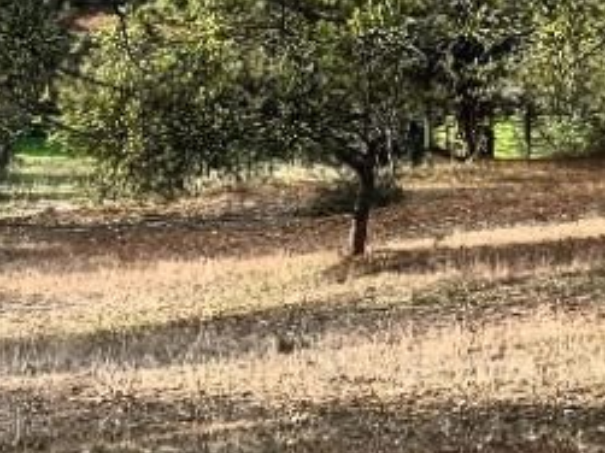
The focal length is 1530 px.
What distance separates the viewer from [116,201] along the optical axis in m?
42.3

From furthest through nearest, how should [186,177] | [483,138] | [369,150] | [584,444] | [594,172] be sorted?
[483,138]
[594,172]
[186,177]
[369,150]
[584,444]

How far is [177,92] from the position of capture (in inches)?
1078

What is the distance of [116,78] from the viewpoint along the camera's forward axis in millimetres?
27462

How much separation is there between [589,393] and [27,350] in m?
8.81

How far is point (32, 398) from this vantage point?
13519 mm

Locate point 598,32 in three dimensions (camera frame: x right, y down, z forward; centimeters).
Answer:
(225, -148, 1189)

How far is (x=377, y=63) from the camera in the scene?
25.0 metres

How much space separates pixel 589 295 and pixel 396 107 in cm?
764

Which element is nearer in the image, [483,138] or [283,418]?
[283,418]

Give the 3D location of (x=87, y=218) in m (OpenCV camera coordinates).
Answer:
(-5.76, -0.22, 40.70)

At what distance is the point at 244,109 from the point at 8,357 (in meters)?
10.8

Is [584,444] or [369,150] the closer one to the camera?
[584,444]

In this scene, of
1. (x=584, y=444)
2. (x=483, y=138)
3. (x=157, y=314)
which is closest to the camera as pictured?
(x=584, y=444)

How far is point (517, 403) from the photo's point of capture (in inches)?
478

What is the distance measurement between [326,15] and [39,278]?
25024 millimetres

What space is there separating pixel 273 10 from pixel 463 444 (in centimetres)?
1149

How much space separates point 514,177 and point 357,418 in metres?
28.8

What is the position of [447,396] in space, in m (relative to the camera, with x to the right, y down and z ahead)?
(1.19, 1.41, 12.73)

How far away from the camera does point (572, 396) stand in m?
12.4

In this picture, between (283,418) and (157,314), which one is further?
(157,314)

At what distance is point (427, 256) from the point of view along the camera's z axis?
1074 inches

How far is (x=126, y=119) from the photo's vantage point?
2725 centimetres
